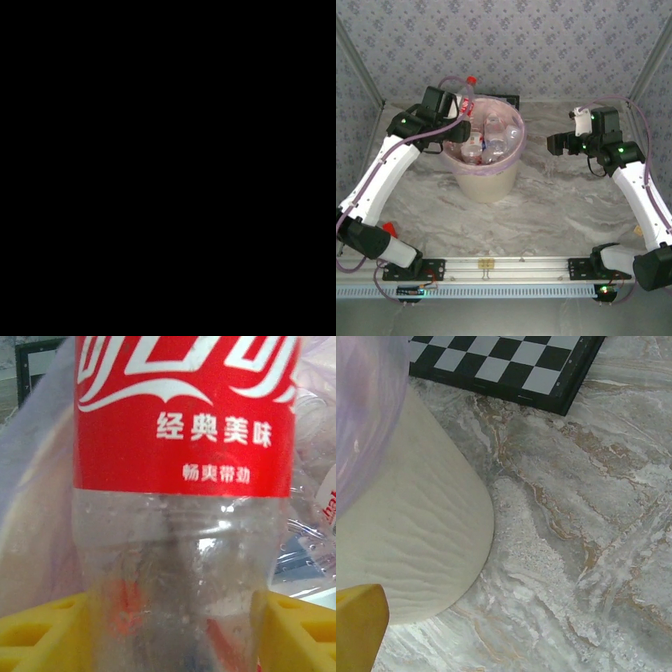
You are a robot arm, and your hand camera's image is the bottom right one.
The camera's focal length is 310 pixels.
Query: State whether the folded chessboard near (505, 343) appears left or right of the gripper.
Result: Left.
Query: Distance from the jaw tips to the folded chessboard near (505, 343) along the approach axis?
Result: 43.7 cm.
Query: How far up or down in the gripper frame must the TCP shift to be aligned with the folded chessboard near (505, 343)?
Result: Up: 5.8 cm.
